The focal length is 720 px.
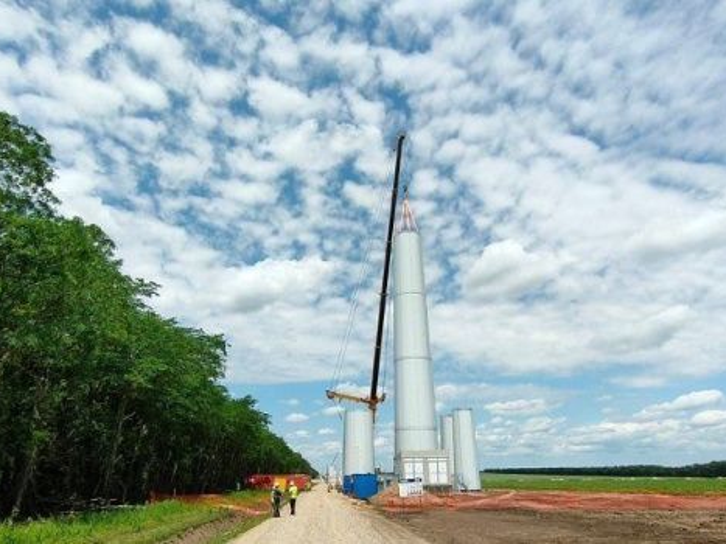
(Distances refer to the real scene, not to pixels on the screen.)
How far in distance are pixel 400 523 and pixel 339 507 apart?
16.1 m

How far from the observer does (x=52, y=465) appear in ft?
154

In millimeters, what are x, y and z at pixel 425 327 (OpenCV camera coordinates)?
(5952, 5285, 68999)

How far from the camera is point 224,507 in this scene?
45.4m

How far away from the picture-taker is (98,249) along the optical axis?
33.0 meters

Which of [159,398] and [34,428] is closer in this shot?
[34,428]

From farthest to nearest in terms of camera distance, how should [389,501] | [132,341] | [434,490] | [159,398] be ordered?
[434,490] → [389,501] → [159,398] → [132,341]

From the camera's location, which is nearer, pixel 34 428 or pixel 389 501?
pixel 34 428

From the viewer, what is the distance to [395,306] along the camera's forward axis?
7053cm

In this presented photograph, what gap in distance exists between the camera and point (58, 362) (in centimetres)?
2871

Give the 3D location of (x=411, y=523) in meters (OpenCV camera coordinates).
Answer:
(2.28, 11.87, 34.06)

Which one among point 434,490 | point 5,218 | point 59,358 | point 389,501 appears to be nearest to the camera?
point 5,218

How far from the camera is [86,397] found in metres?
41.2

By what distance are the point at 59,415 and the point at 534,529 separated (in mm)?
25777

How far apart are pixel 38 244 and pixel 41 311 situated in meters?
3.87

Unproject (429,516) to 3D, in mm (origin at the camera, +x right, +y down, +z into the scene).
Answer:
(3609, 13228, 38913)

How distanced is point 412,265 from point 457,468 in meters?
21.5

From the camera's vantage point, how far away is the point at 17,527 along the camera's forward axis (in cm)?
2291

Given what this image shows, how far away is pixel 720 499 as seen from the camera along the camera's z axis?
53136 millimetres

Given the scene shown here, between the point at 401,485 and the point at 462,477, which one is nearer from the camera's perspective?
the point at 401,485

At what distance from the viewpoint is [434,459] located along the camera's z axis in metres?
65.3

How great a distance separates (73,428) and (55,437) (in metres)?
2.72

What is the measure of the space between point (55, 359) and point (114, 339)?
265 cm
